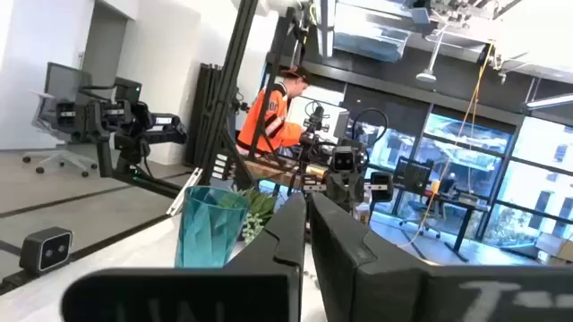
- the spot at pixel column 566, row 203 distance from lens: 4.252 m
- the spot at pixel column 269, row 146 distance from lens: 2.010 m
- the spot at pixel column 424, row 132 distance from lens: 4.562 m
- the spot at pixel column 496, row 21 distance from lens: 3.257 m
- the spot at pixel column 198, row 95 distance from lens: 4.232 m
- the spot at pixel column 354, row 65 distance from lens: 4.695 m
